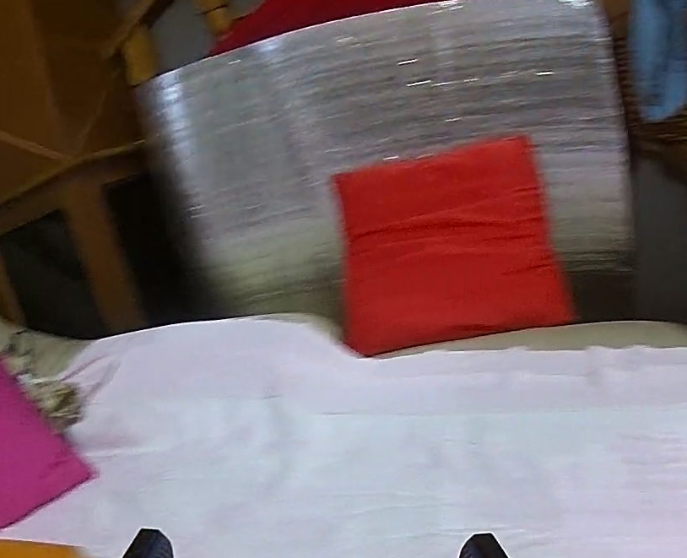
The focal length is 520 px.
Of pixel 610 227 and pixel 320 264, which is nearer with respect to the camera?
pixel 610 227

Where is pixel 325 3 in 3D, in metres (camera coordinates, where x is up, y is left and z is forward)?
(0.575, 0.027, 0.965)

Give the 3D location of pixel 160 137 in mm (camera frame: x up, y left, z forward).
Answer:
(344, 409, 1124)

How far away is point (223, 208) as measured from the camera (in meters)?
1.165

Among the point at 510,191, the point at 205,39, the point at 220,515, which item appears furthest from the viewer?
the point at 205,39

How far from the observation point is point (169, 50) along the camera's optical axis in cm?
115.4

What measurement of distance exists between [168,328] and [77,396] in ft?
0.712

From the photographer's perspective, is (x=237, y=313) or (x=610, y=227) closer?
(x=610, y=227)

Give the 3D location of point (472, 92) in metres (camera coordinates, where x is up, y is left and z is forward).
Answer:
(0.379, -0.253, 0.966)

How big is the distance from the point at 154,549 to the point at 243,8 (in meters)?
1.233

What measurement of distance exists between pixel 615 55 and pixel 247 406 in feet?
3.018

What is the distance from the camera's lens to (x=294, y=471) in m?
0.544

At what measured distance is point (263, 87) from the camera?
104.7 cm

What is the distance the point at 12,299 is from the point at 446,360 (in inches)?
40.55

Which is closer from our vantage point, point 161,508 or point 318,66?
point 161,508

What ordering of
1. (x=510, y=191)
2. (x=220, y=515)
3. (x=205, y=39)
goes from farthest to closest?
1. (x=205, y=39)
2. (x=510, y=191)
3. (x=220, y=515)

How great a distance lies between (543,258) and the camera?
882 mm

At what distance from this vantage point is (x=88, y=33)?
41.28 inches

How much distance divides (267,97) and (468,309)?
602mm

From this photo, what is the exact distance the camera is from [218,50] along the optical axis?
3.439 ft

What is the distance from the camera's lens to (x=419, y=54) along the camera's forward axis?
37.86 inches

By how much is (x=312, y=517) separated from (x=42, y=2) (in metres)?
1.153

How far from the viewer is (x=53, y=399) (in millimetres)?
706
